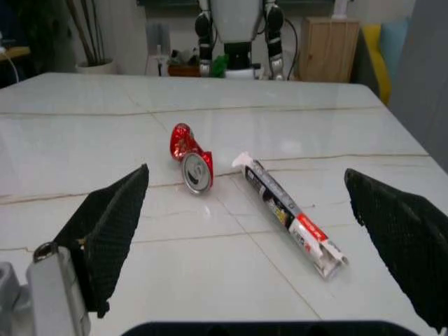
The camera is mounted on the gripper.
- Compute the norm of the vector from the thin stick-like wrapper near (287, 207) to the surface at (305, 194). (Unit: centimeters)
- about 7.9 centimeters
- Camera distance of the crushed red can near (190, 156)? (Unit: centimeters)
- about 36.3 centimeters
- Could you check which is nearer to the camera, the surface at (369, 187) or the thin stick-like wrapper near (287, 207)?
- the surface at (369, 187)
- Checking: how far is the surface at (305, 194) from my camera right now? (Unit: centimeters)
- about 37.0 centimeters
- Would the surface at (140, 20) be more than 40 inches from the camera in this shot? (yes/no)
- yes
